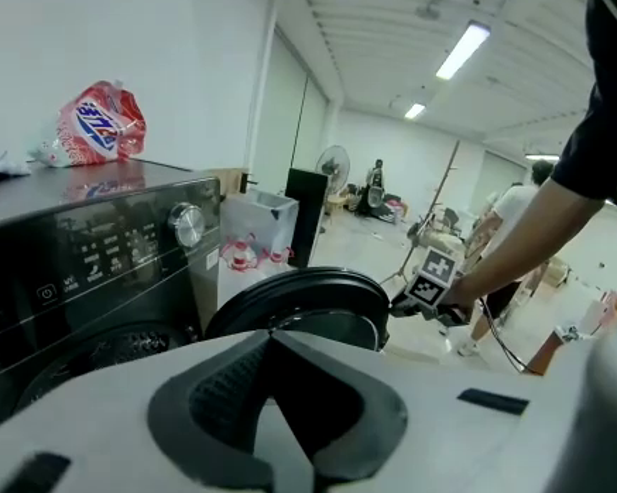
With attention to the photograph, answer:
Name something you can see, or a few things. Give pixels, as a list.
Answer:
- machine [28,276]

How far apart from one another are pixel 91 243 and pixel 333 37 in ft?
11.760

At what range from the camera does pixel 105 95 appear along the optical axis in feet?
0.872

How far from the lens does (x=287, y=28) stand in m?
1.721

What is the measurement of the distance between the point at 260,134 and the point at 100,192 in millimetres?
2301

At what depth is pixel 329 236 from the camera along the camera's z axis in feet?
11.464

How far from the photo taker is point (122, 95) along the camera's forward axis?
0.968 ft

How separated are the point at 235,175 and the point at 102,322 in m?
1.632

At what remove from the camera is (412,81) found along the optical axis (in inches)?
115.68

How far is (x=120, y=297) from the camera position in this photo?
0.650ft

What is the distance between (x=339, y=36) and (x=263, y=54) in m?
1.629

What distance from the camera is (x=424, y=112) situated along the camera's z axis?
13.530 ft

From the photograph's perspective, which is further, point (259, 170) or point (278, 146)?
point (278, 146)

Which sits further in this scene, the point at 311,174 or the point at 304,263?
the point at 304,263

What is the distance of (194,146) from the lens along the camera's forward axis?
111.4 centimetres

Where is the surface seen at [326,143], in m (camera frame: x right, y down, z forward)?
(0.493, -2.438, 4.769)

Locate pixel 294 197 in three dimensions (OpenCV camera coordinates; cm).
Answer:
(-13.7, -50.3, 212.5)

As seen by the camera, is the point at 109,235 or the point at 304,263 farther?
the point at 304,263
